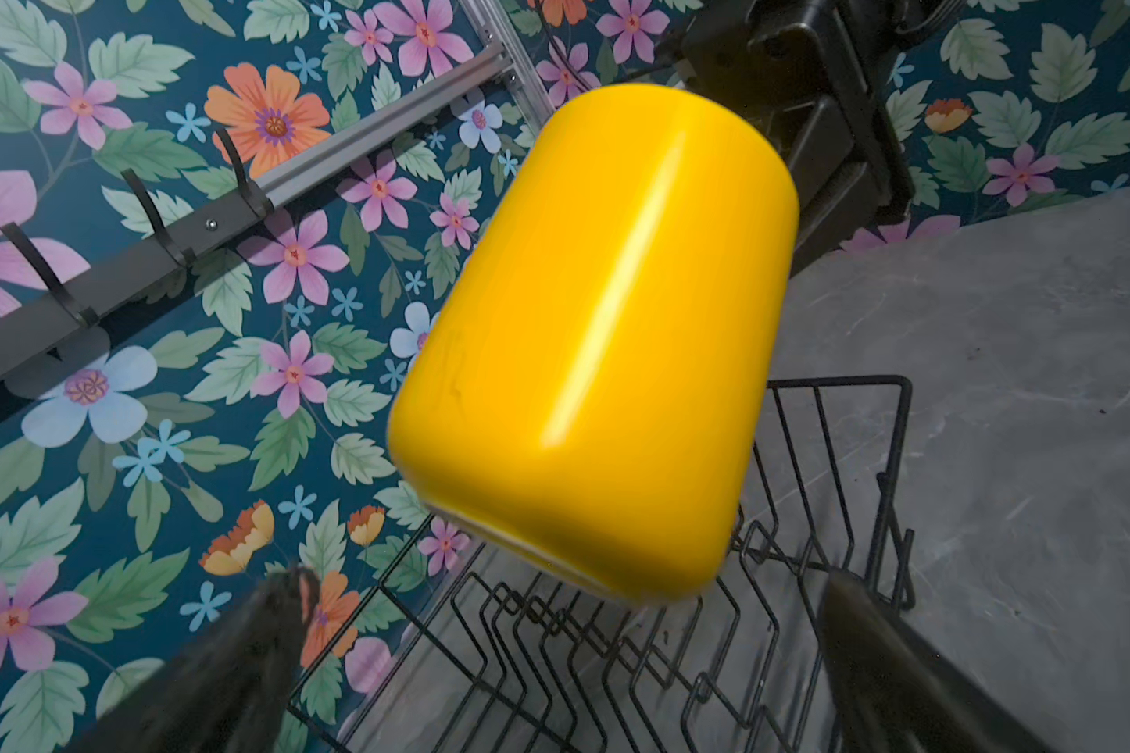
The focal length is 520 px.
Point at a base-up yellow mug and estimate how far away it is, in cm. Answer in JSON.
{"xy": [572, 426], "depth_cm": 9.4}
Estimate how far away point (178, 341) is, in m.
0.454
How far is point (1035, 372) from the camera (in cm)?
37.1
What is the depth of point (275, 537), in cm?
47.9
